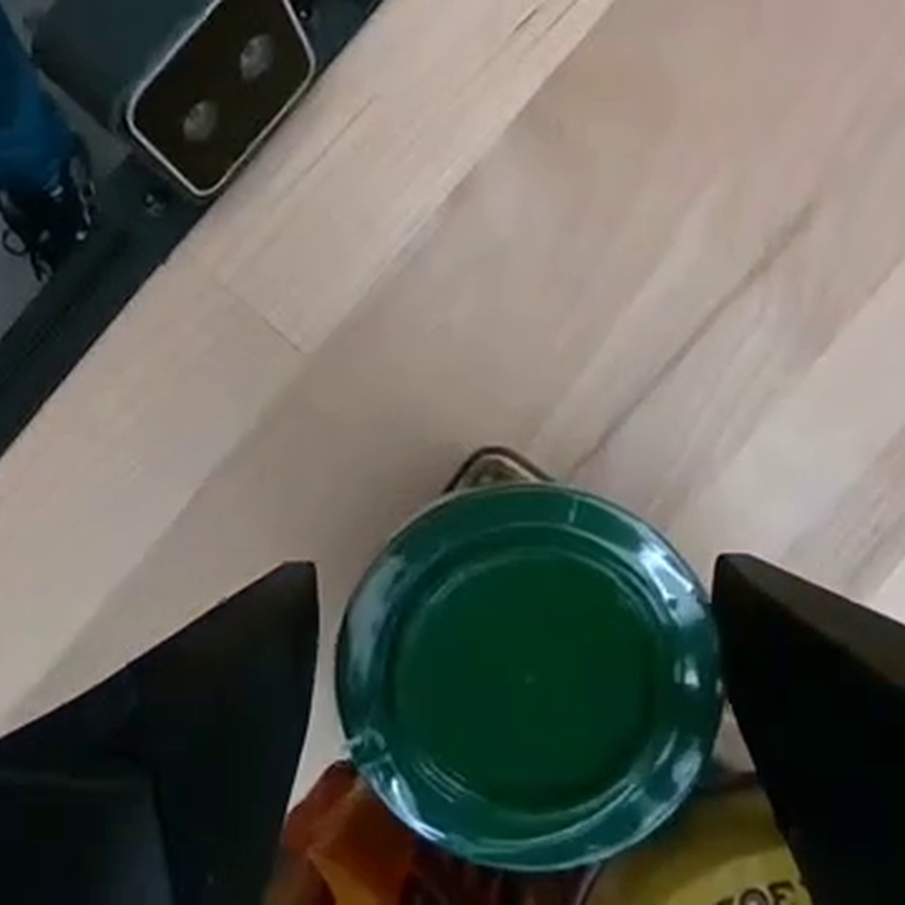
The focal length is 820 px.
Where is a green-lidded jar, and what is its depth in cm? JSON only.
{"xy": [529, 677], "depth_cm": 9.0}
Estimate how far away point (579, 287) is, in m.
0.20
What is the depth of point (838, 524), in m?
0.19
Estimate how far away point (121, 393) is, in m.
0.20
